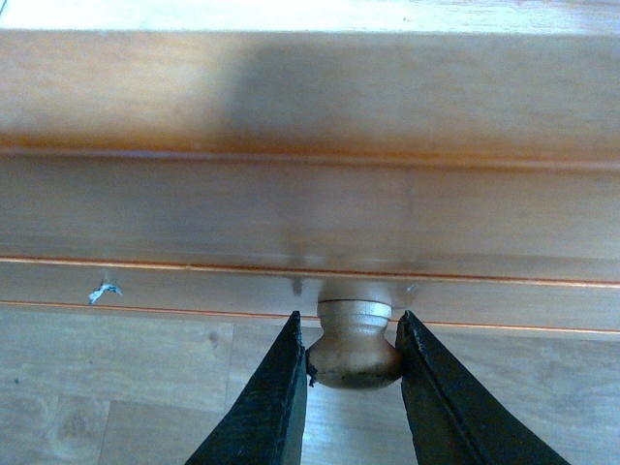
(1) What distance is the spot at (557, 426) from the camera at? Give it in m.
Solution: about 0.364m
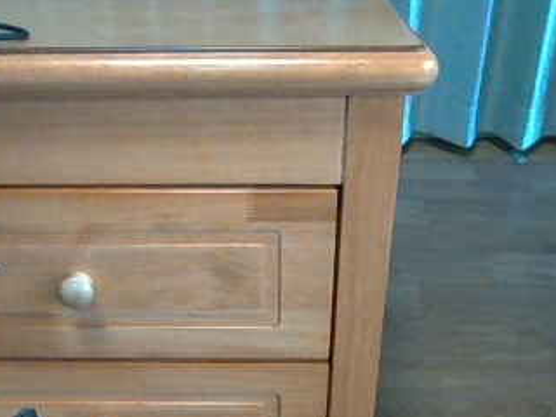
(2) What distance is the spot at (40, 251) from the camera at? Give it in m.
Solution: about 0.490m
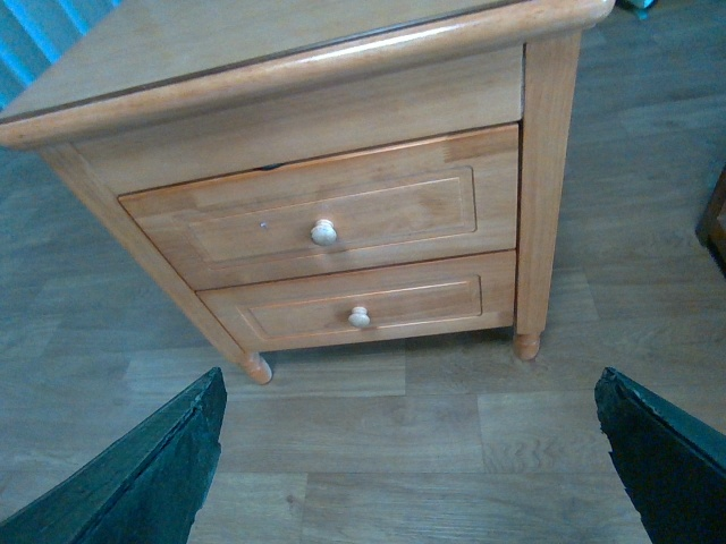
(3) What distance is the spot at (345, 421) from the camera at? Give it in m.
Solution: about 0.656m
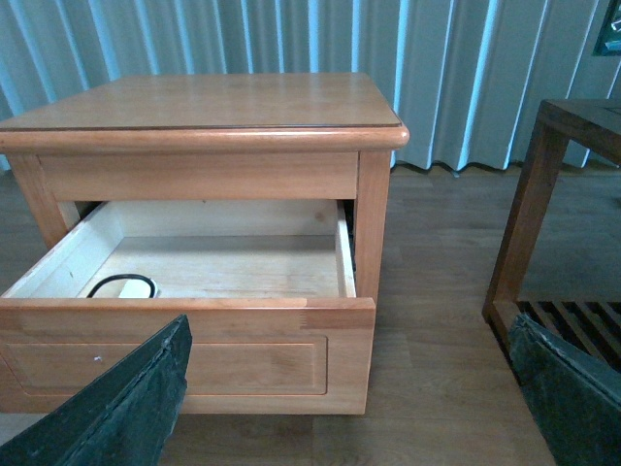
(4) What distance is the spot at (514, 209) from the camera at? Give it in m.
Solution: about 0.708m
